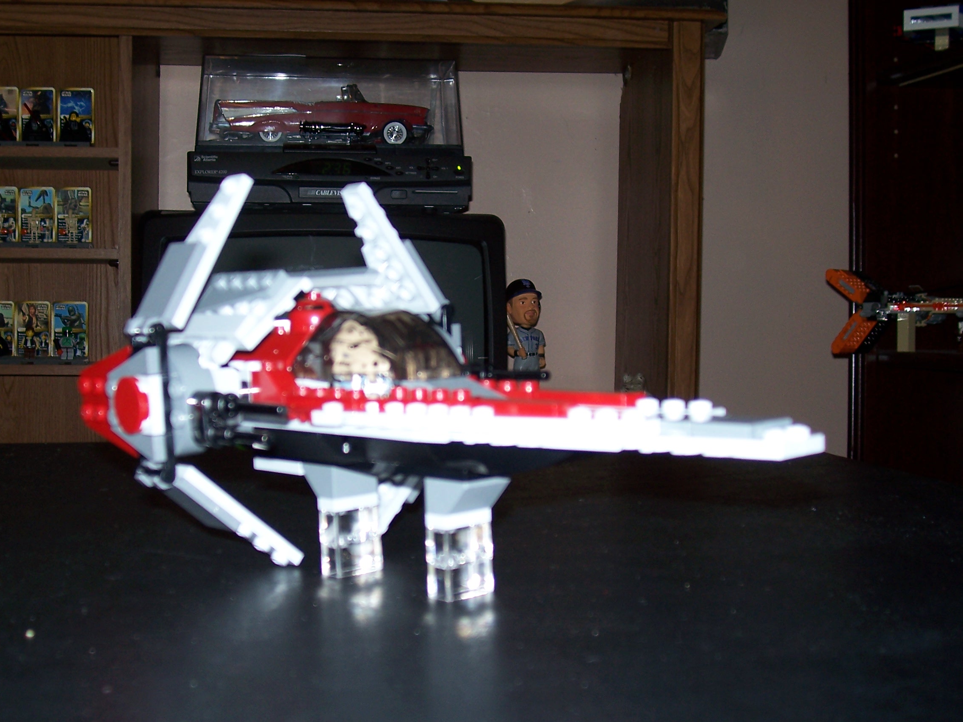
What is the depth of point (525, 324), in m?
1.679
